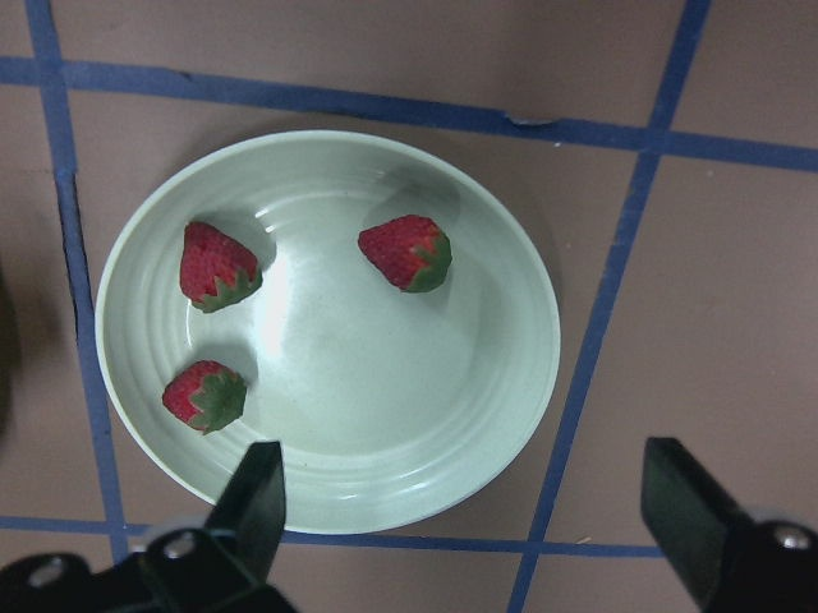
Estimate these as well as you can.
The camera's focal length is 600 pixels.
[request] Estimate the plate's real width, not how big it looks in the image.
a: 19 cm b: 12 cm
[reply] a: 19 cm
